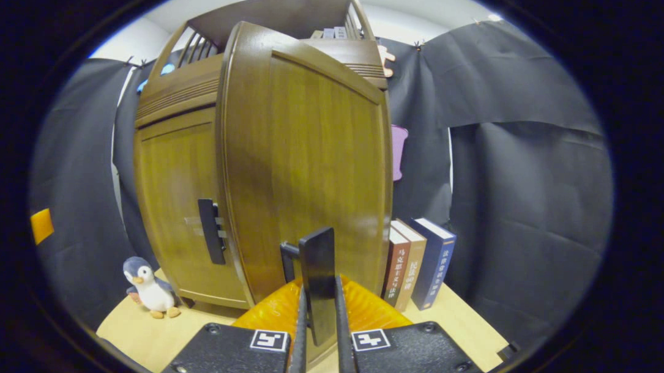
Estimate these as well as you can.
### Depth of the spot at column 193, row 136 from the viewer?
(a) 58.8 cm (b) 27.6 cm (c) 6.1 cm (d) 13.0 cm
b

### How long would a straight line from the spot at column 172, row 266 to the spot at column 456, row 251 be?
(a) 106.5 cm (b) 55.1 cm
a

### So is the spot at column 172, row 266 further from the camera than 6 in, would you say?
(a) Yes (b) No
a

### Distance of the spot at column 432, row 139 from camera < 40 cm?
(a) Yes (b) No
b

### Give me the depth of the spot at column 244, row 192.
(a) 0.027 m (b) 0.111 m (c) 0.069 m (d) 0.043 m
b

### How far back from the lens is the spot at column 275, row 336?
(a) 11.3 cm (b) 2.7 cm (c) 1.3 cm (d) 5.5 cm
d

